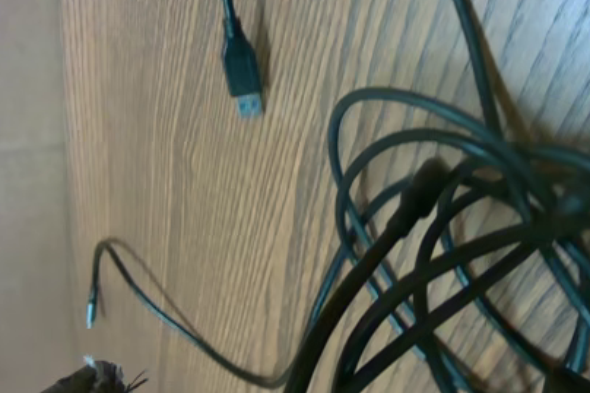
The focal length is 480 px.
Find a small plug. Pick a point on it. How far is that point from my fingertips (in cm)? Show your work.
Where the fingertips would meet: pixel (337, 389), depth ~ 9.5 cm
Small plug: pixel (241, 66), depth ~ 22.7 cm
Forward = object depth - fingertip depth = 22.7 - 9.5 = 13.2 cm
Right of the fingertips ~ -4.6 cm
Down from the fingertips ~ -10.6 cm
Total distance = sqrt(forward**2 + right**2 + down**2) = sqrt(13.2**2 + (-4.6)**2 + (-10.6)**2) = 17.5 cm
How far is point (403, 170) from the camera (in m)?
0.201
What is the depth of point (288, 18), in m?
0.217
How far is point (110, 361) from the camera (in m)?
0.493
